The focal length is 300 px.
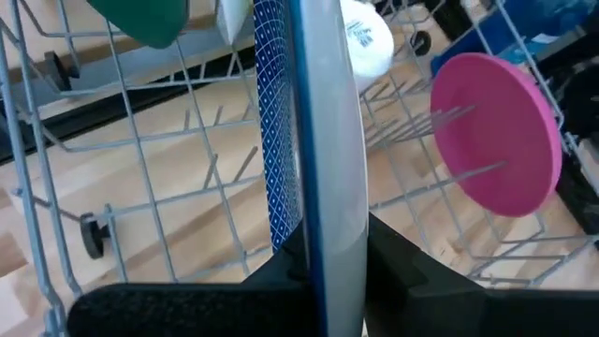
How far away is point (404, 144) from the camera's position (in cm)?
47.9

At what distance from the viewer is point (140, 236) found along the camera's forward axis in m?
0.313

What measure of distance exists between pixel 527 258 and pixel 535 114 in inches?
13.06

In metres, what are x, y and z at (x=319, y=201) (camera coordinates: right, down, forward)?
(0.004, 0.006, 0.063)

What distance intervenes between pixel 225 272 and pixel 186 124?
0.178 metres

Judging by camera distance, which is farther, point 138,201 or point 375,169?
point 375,169

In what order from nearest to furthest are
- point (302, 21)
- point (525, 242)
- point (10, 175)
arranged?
1. point (302, 21)
2. point (10, 175)
3. point (525, 242)

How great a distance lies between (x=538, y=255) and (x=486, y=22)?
0.396 metres

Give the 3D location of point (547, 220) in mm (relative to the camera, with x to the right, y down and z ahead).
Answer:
(452, 90, 552)

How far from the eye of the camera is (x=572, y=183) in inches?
23.01

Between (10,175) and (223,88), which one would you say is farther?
(223,88)

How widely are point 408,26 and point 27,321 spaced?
668mm

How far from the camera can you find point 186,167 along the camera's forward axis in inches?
13.76

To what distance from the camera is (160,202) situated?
32.4 centimetres

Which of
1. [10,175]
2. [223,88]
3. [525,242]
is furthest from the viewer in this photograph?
[525,242]

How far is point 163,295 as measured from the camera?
35 mm

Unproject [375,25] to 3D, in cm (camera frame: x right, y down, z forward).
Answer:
(8.4, -16.7, 34.5)

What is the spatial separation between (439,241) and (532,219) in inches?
8.91

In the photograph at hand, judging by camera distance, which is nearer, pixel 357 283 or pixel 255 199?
pixel 357 283

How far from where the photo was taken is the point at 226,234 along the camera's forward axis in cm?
34.5

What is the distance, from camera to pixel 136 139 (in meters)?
0.328

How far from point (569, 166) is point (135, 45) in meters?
0.778

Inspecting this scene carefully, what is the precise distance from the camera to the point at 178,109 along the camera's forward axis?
364 millimetres
